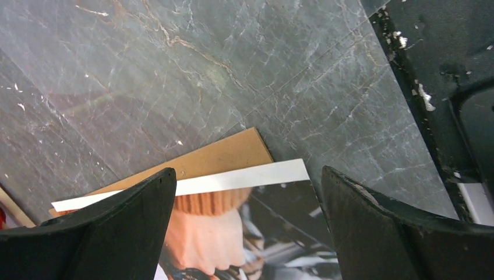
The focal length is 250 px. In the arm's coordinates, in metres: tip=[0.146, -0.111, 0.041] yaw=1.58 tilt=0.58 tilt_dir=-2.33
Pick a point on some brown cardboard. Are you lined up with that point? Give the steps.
Brown cardboard: pixel (239, 151)
Going straight down, the gripper lands at: (268, 145)
Error right in the image: about -0.023 m
Error up in the image: about -0.010 m
Image right, in the arm's axes = (cos(yaw), sin(yaw)) = (cos(1.58), sin(1.58)) = (-0.009, 1.000)
Image up, in the arm's axes = (-sin(yaw), cos(yaw)) = (-1.000, -0.009)
Move = error right * image right + error up * image up = -0.023 * (-0.009, 1.000) + (-0.010) * (-1.000, -0.009) = (0.010, -0.023) m
Target = tip + move = (0.146, -0.111) + (0.010, -0.023) = (0.156, -0.134) m
Distance to move = sqrt(0.010^2 + (-0.023)^2) = 0.025 m
Lined up (within 0.02 m)? 0.025 >= 0.02, so no
